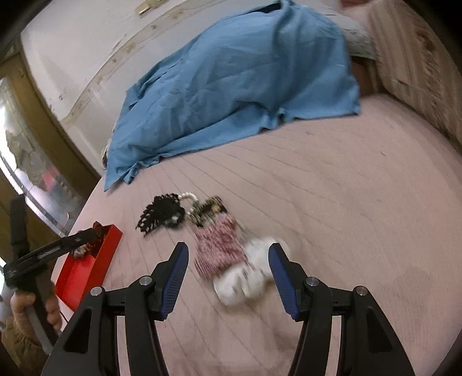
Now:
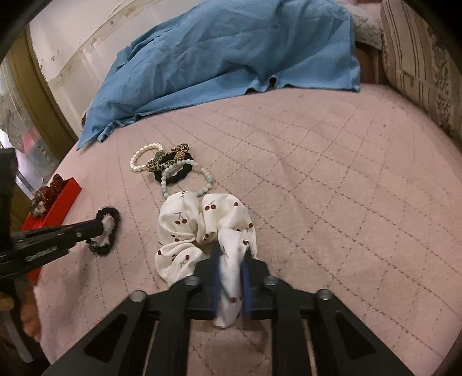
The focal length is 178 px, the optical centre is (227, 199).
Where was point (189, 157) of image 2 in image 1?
[224, 209]
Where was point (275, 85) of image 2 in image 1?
[284, 119]
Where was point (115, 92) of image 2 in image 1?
[134, 135]
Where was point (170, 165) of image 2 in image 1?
[209, 218]
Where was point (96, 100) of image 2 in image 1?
[115, 141]
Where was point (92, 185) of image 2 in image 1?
[132, 229]
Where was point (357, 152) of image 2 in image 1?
[358, 191]
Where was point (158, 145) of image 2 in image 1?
[191, 194]
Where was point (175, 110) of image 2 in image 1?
[196, 153]
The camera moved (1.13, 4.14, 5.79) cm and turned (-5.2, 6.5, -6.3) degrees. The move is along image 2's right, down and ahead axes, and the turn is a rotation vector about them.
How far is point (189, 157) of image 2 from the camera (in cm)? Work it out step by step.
Same point in image 1: (224, 209)
Lens distortion: small
Without the rotation = (224, 209) rotated by (5.2, -6.5, 6.3) degrees = (204, 191)
Shift in y = 191 - 157 = 34 px
Pixels from centre = 191 - 199 = -8 px
Depth = (focal length * move down - pixels from centre * move ahead) / shift = (178 * 4.14 - (-8) * 5.79) / 34 = (736.92 - (-46.32)) / 34 = 783.24 / 34 = 23.0 cm
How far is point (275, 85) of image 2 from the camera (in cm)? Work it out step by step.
Same point in image 1: (284, 119)
Lens distortion: too large to triangulate
Depth by eye ~ 33.9 cm
